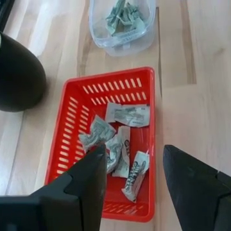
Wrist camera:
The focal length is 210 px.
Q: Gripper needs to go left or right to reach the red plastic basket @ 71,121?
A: left
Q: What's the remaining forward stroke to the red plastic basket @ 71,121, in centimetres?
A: 14.2
